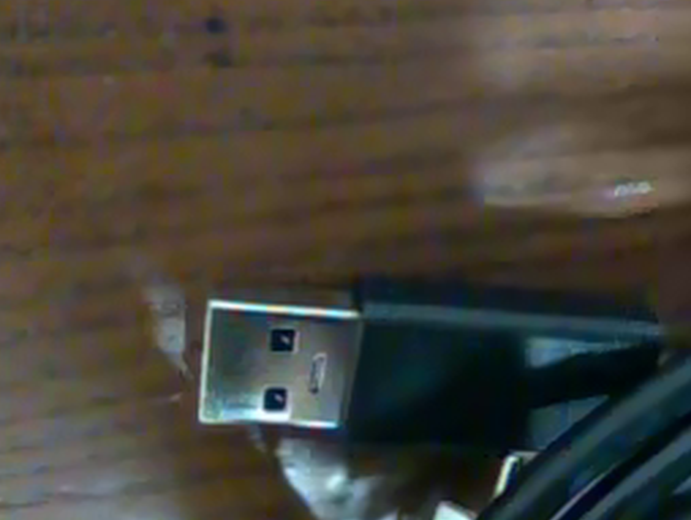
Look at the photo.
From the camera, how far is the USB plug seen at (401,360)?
Maybe 0.078 meters.
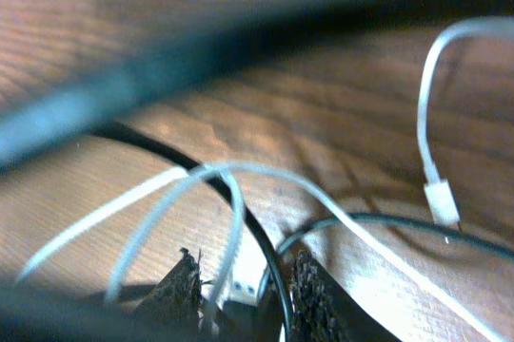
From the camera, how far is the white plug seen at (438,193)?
Maybe 0.131 meters.
